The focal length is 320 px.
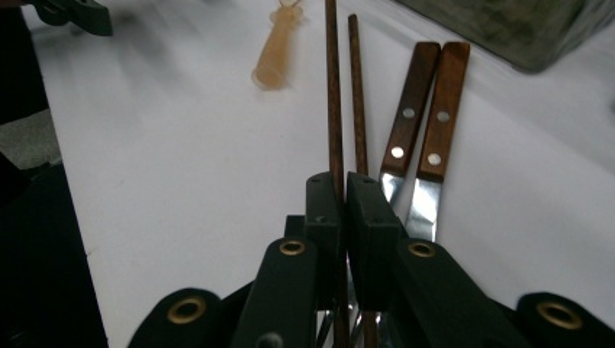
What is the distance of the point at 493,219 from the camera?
0.475ft

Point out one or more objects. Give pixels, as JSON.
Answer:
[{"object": "brown chopstick", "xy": [334, 93]}]

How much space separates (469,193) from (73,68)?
1.087ft

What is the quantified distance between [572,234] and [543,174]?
0.03m

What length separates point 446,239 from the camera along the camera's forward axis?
14.5 cm

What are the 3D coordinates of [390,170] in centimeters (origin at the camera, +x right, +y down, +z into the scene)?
(4.2, -0.2, 15.9)

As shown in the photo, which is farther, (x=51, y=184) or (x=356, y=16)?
(x=51, y=184)

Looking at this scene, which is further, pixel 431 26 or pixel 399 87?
pixel 431 26

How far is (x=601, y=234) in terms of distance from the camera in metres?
0.13

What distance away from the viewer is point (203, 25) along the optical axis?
10.86 inches

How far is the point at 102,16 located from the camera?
0.631ft

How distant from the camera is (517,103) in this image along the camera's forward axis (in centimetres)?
17.4

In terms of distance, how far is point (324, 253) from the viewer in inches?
2.96

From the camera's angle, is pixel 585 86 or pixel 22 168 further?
pixel 22 168

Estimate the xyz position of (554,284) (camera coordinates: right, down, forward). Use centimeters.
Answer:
(10.0, 4.5, 12.7)

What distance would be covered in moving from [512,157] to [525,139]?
0.044 feet

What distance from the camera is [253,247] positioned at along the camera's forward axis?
0.16 meters

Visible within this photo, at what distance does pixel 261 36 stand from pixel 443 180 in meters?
0.18
